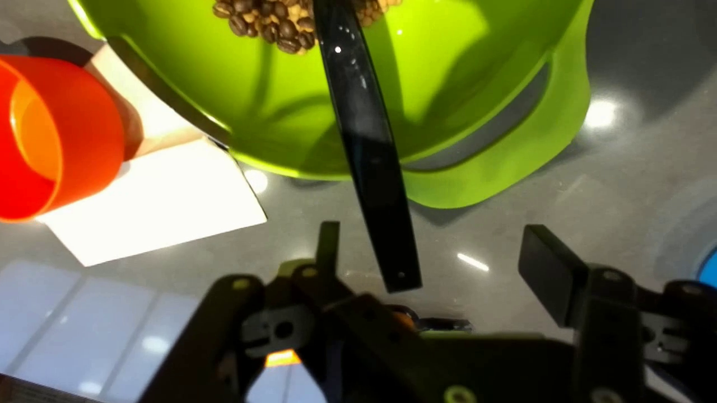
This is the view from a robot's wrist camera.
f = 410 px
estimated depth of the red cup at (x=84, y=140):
21.6 cm
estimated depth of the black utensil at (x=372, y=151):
17.0 cm
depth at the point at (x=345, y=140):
17.3 cm
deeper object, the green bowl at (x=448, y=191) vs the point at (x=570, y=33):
the green bowl at (x=448, y=191)
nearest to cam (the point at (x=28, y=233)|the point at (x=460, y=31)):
the point at (x=460, y=31)
